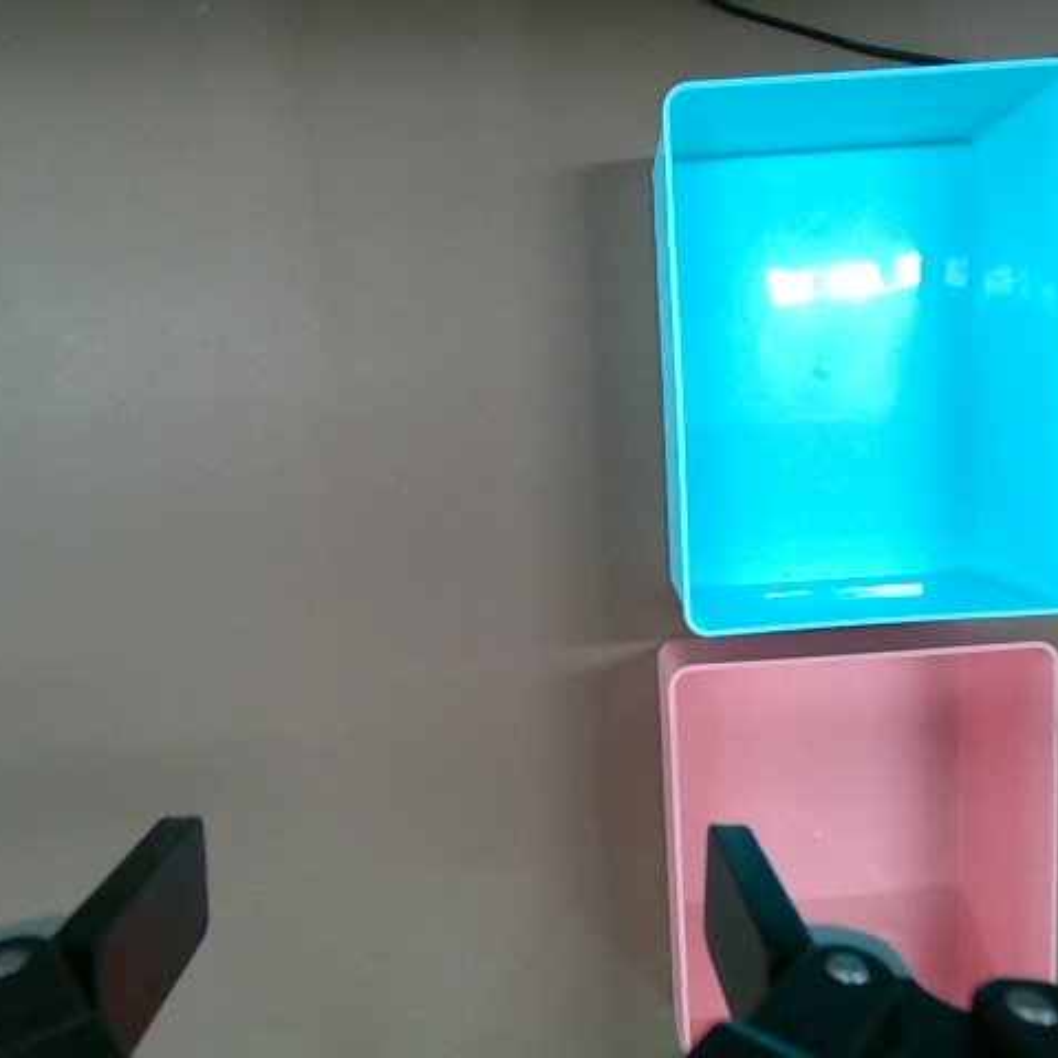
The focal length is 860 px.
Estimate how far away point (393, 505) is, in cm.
60.6
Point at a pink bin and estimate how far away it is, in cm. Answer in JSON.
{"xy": [893, 776], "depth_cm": 62.3}
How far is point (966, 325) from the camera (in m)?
0.595
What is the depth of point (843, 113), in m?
0.526
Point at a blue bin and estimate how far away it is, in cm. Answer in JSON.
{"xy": [869, 232], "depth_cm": 58.9}
